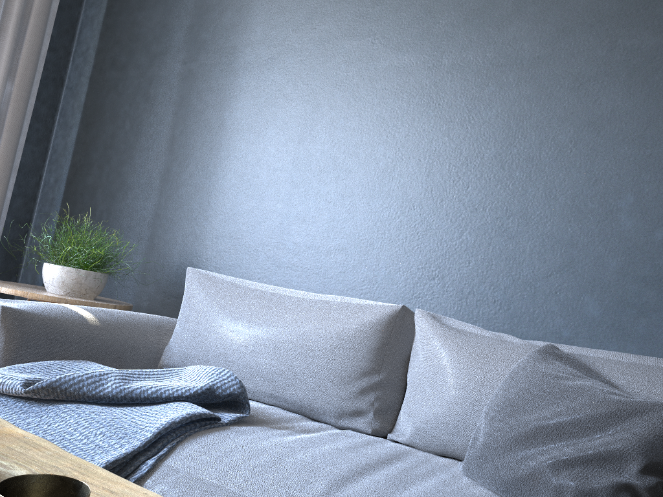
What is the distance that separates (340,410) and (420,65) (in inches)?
50.1

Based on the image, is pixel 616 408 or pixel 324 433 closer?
pixel 616 408

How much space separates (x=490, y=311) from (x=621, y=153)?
0.62 m

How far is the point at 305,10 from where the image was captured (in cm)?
240

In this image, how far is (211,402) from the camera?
4.75ft

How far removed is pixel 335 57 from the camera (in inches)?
90.2

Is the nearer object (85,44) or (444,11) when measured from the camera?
(444,11)

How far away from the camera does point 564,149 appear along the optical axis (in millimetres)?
1815

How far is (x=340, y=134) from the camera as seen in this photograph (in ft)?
7.28

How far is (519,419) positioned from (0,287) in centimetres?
175

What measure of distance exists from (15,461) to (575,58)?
6.19 feet

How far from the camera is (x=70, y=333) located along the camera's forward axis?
1735mm

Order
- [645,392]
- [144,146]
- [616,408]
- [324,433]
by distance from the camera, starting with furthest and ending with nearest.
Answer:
[144,146] → [324,433] → [645,392] → [616,408]

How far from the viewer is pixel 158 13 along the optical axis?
2.84 meters

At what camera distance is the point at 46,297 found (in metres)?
2.00

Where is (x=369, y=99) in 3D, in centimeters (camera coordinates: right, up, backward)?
(14, 60, -218)

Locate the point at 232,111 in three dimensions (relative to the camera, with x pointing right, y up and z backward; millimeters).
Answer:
(-433, 637, -2503)

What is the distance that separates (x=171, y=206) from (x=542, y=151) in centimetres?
159

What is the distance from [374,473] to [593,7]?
5.23 feet

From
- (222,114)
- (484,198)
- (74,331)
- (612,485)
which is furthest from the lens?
(222,114)

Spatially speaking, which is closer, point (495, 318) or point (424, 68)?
point (495, 318)

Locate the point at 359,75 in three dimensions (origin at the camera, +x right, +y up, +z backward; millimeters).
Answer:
(107, 706, -2224)

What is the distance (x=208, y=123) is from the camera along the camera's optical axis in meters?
2.56
